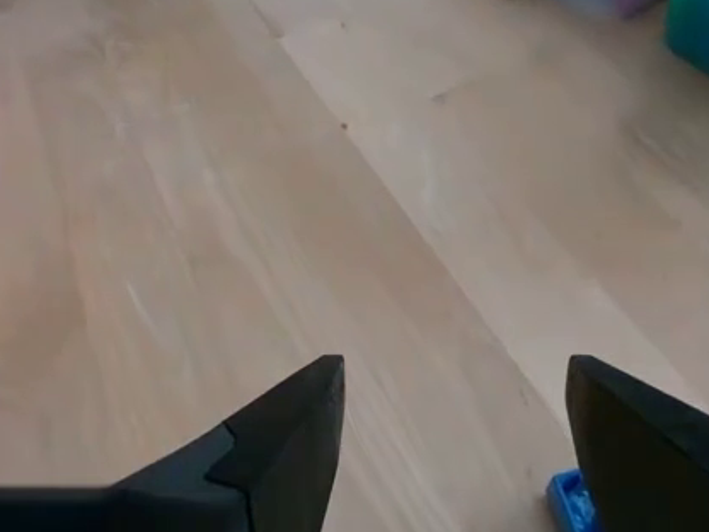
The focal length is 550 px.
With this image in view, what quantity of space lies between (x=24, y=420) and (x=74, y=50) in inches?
9.56

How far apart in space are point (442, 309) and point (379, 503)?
76mm

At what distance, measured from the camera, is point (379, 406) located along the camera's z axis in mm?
198

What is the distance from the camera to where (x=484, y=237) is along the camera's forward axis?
0.231 meters

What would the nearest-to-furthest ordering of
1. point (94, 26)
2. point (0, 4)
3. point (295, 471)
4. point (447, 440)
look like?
1. point (295, 471)
2. point (447, 440)
3. point (94, 26)
4. point (0, 4)

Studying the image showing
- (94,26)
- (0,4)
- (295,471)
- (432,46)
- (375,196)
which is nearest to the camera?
(295,471)

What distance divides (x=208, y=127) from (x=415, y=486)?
8.32 inches

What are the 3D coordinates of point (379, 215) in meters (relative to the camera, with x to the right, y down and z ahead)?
(0.012, -0.022, 0.247)

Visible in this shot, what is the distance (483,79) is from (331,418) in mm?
241

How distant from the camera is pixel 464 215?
23.9 centimetres

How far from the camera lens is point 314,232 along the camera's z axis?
0.813ft

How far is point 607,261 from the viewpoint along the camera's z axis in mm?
215

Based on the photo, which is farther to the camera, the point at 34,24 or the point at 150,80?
the point at 34,24

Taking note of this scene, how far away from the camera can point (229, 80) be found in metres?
0.319

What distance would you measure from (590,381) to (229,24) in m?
0.332

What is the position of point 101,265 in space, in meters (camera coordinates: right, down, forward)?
(-0.112, 0.000, 0.257)

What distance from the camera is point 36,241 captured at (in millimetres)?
272

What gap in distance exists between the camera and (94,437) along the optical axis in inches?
8.25

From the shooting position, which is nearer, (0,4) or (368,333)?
(368,333)

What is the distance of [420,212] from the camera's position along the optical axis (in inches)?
9.62

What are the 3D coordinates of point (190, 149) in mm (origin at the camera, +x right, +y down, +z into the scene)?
(-83, -59, 291)

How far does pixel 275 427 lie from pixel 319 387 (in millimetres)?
15

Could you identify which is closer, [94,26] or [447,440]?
[447,440]
